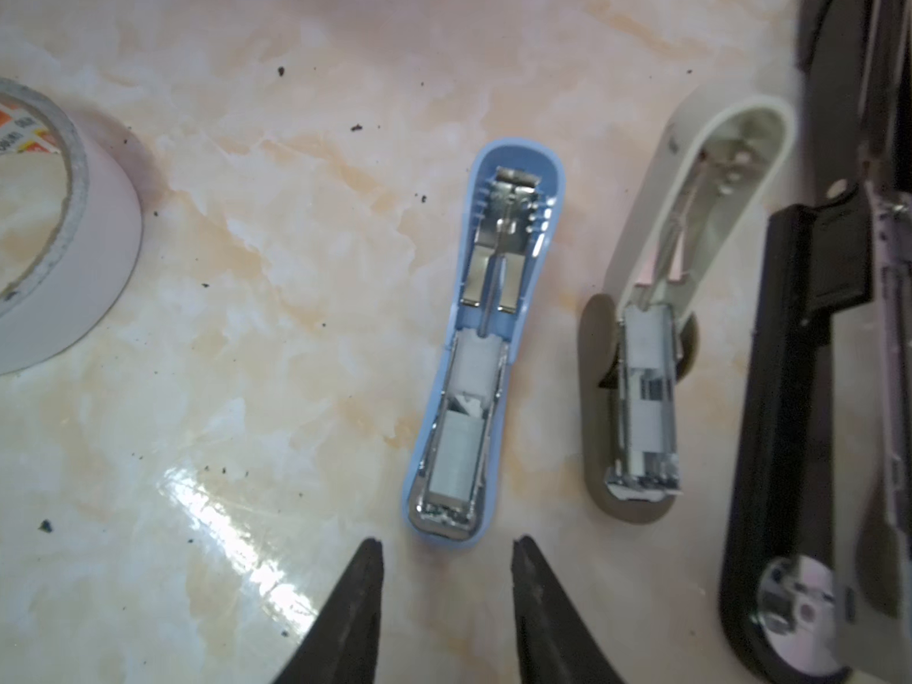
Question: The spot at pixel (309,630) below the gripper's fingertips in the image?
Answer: Yes.

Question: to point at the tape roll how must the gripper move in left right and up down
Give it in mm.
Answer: Aligning the claw with the tape roll in the gripper frame takes 110 millimeters to the left and 51 millimeters up.

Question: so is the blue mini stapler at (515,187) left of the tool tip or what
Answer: No.

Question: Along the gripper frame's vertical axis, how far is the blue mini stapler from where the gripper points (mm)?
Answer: Aligning the fingers with the blue mini stapler, as seen in the wrist camera, takes a vertical move of 73 millimeters up.

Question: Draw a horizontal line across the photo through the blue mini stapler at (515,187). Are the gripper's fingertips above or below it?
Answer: The gripper's fingertips appear below the blue mini stapler at (515,187) in the photo.

